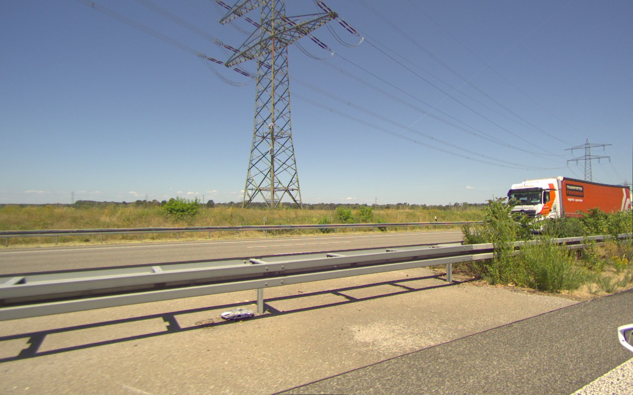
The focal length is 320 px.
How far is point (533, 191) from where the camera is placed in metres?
25.6

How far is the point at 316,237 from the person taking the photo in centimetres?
1923

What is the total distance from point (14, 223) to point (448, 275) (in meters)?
24.1

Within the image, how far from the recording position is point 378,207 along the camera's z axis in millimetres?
36917

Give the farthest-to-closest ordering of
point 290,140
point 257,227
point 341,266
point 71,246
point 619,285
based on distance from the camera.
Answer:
point 290,140, point 257,227, point 71,246, point 619,285, point 341,266

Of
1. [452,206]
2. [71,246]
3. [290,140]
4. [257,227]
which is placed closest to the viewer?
[71,246]

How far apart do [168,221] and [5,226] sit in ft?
28.1

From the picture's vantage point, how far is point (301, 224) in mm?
24725

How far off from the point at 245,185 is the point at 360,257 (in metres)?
42.5

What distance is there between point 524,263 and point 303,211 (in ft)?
81.9

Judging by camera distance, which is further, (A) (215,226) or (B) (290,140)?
(B) (290,140)

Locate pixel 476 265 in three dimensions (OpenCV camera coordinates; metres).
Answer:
(3.39, 1.35, 6.99)

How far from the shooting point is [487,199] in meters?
8.52

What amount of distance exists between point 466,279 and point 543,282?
4.17 feet

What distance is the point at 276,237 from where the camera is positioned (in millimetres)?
19935

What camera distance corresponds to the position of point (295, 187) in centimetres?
4709

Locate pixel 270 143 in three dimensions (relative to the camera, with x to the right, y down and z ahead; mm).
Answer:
(-7349, -8190, 49190)

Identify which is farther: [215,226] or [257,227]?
[257,227]

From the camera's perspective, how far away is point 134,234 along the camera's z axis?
20.9 metres

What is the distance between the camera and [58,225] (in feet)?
65.1

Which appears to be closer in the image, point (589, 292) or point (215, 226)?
point (589, 292)

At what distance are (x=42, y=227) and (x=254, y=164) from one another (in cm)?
3109

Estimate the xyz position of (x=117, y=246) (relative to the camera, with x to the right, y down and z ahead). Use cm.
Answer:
(-903, 203, 1457)
